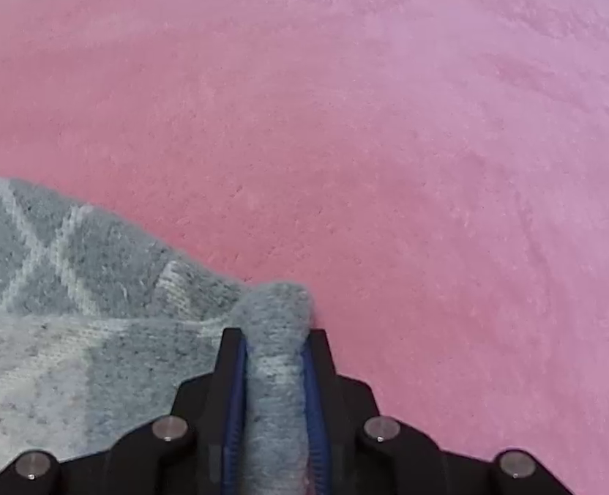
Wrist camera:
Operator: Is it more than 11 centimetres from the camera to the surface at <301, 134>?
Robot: yep
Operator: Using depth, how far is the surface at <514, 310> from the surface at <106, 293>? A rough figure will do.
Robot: 13 centimetres
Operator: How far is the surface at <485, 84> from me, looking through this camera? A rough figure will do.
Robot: 18 centimetres
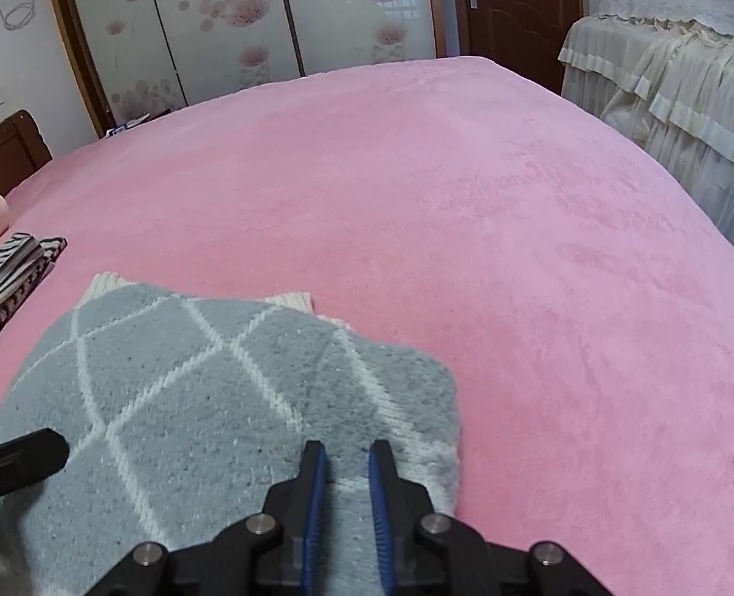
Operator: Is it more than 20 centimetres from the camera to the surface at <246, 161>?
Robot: yep
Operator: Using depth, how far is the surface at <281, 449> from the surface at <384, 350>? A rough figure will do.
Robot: 6 centimetres
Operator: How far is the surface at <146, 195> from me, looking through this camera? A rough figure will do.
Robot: 46 centimetres
